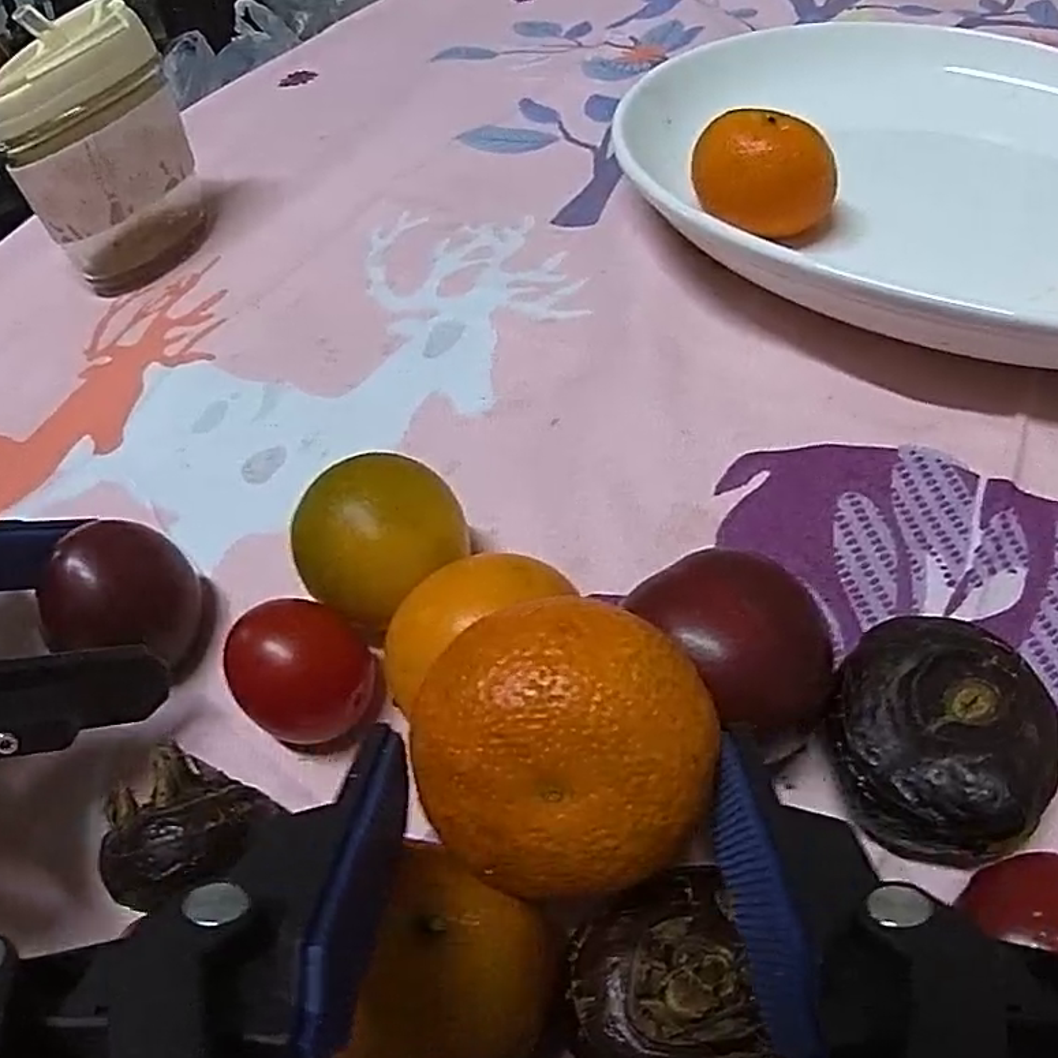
**Question:** Which side of the plum needs a block so the large orange @ (563, 744) can't slide sideways into it, right or left, from the camera's view?
**Answer:** right

**Question:** If the plum were knocked directly away from the large orange @ (563, 744), would it slide toward the right or left edge of the picture?
**Answer:** left

**Question:** Does the plum fail to be nearer the camera than the large orange @ (563, 744)?
**Answer:** yes

**Question:** Would an on-camera flash light the plum less strongly than the large orange @ (563, 744)?
**Answer:** yes

